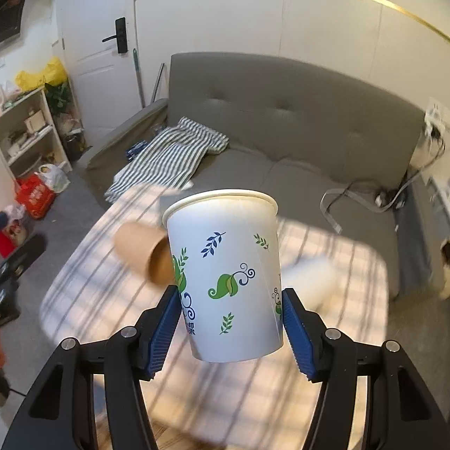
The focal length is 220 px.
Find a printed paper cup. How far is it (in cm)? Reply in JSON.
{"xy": [222, 232], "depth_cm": 9.4}
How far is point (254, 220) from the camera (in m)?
0.098
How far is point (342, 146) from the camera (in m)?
0.732
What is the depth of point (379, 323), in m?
0.278
